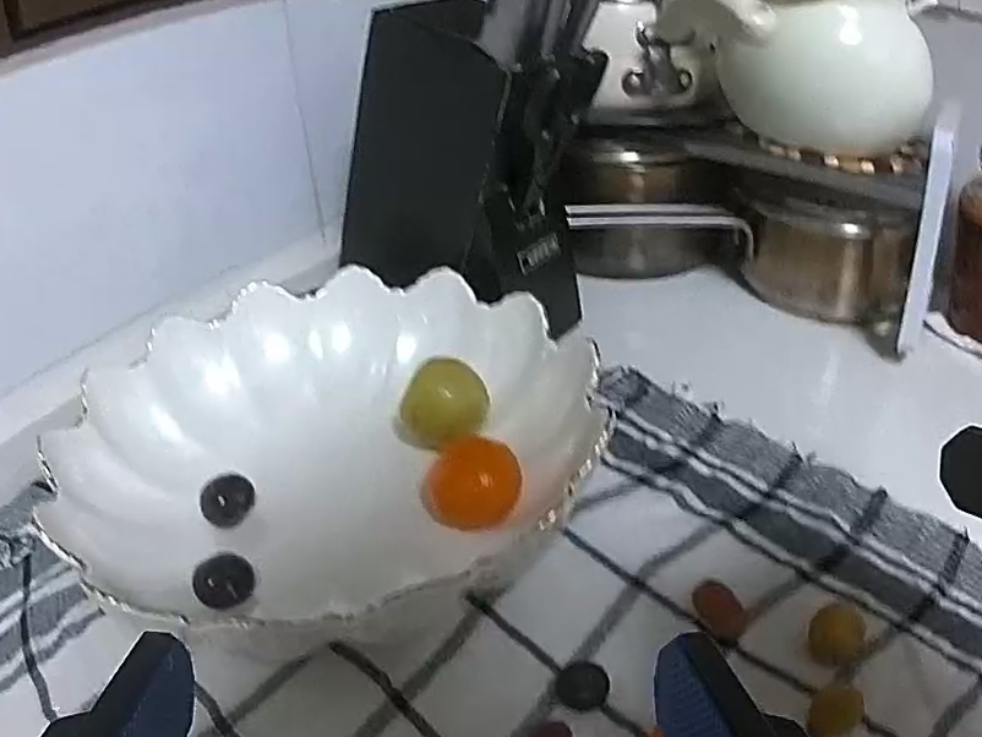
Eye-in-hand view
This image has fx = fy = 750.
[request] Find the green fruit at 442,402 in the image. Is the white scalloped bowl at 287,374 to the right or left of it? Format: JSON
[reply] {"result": "left"}
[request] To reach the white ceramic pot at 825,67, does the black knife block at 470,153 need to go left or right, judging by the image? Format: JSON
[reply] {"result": "right"}
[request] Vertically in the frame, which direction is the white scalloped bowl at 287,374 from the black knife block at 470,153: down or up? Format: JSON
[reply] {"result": "down"}
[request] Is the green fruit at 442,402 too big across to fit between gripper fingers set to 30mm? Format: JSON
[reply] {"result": true}
